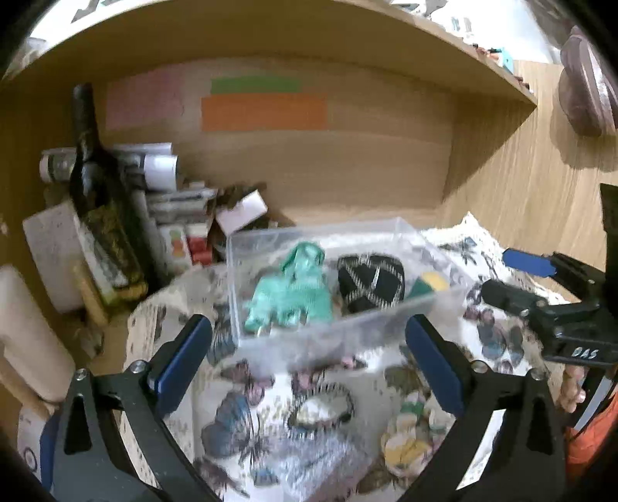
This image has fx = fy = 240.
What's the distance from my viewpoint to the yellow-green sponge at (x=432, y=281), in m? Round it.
It's about 0.23 m away.
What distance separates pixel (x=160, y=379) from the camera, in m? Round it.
Its depth is about 0.06 m.
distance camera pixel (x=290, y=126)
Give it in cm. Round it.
Depth: 34 cm.
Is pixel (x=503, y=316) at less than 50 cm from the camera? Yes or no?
yes
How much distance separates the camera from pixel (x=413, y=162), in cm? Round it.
Looks like 44 cm.
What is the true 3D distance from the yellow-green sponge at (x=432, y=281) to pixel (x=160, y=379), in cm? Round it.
Close to 25 cm.
